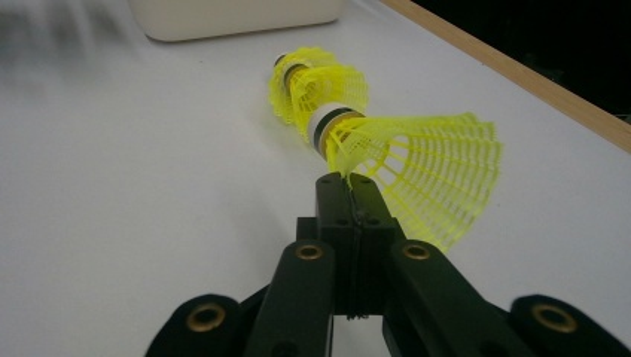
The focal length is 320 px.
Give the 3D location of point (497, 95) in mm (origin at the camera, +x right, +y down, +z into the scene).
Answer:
(192, -86, 337)

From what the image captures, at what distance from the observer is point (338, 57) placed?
0.357 m

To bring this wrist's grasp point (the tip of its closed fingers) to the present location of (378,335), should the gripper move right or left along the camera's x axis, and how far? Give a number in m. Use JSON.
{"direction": "right", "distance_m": 0.025}

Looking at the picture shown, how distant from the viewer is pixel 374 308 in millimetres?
82

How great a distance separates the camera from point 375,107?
30.2 centimetres

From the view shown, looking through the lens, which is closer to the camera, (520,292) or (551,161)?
(520,292)

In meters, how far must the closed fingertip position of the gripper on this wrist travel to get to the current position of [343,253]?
0.034

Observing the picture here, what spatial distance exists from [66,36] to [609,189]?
522 millimetres

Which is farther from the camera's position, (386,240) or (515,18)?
(515,18)

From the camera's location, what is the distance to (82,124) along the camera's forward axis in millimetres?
250

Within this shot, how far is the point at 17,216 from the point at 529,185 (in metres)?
0.355

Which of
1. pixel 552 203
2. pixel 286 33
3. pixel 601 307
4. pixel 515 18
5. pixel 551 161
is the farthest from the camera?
pixel 515 18

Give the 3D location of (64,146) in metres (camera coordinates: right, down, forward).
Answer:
(-0.182, -0.023, 0.233)

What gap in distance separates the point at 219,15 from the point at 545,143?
34.0 cm

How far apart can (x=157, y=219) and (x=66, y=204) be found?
5.8cm

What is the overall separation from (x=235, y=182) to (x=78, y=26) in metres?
0.284

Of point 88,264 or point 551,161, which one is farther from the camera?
point 551,161

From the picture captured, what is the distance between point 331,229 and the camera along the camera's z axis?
81mm

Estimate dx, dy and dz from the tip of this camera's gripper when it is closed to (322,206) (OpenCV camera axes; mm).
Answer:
(-7, 1, -22)

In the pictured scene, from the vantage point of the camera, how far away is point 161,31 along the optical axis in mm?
325

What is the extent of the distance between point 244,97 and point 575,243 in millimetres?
280

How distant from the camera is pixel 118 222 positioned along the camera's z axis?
197 millimetres

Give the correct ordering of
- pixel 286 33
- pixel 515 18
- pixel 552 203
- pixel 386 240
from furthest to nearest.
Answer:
1. pixel 515 18
2. pixel 286 33
3. pixel 552 203
4. pixel 386 240

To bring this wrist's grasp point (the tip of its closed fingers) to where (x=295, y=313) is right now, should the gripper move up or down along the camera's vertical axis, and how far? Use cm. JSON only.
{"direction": "down", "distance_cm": 1.7}

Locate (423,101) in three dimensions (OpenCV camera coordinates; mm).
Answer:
(106, -75, 316)

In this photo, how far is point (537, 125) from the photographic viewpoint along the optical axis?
30.9cm

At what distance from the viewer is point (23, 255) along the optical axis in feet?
0.585
